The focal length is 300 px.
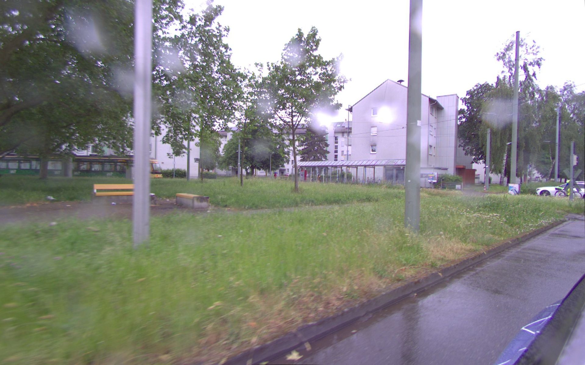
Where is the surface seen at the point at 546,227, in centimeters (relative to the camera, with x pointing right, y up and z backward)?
(751, -137, -882)

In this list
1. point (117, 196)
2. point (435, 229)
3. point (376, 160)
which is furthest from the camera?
point (376, 160)

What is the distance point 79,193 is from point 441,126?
44.8 m

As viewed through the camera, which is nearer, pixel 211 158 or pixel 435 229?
pixel 435 229

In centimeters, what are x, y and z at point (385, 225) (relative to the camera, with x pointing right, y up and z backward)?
(218, -101, -682)

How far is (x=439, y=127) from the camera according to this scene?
44.4 metres

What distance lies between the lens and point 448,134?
43627mm

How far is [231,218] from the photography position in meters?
6.82

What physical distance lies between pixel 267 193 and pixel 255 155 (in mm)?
35398

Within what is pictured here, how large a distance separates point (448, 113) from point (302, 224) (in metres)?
44.2

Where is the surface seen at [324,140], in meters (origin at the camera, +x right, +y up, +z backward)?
(9.31, 9.59, -79.21)

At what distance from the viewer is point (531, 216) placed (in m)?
9.20

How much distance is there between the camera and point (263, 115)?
17756 millimetres

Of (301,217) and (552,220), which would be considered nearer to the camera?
(301,217)

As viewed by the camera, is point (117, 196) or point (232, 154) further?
point (232, 154)

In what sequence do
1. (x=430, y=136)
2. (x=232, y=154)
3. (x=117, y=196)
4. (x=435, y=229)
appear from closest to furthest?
(x=435, y=229)
(x=117, y=196)
(x=430, y=136)
(x=232, y=154)

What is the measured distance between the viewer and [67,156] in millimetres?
17914

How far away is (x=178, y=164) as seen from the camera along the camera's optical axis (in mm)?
54578

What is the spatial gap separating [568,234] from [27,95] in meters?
22.1

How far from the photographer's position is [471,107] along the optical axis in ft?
150

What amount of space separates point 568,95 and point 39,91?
2134 inches

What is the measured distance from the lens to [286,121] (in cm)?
1869

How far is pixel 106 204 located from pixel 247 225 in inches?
299
